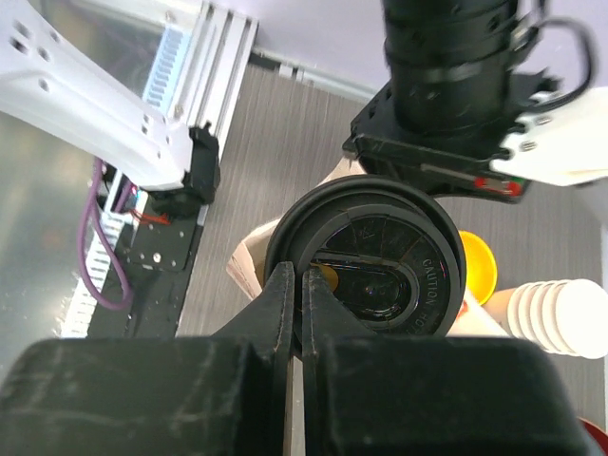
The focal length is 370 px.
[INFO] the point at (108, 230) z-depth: 47.7 centimetres.
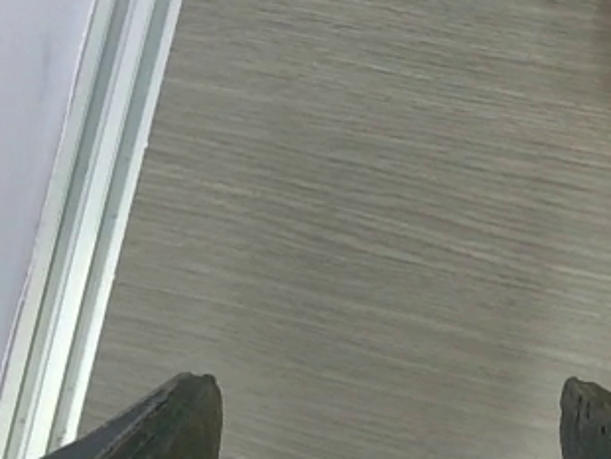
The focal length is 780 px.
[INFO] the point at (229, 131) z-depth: 36.3 centimetres.
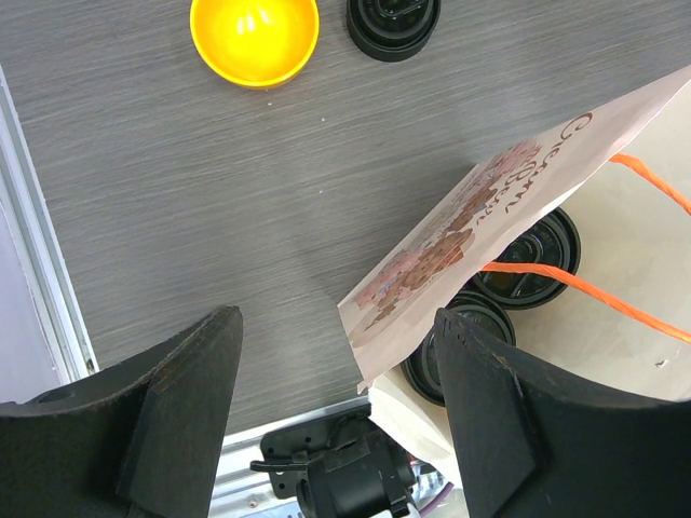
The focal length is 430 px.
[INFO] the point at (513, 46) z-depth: 43.7 centimetres.
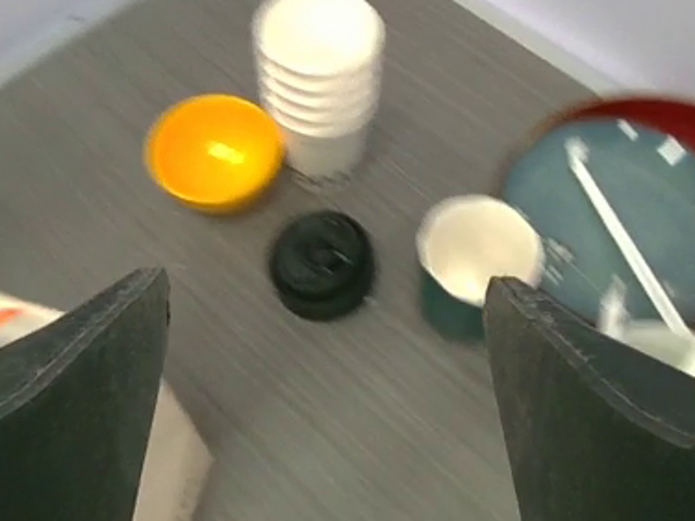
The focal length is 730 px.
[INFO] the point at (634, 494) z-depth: 7.9 centimetres.
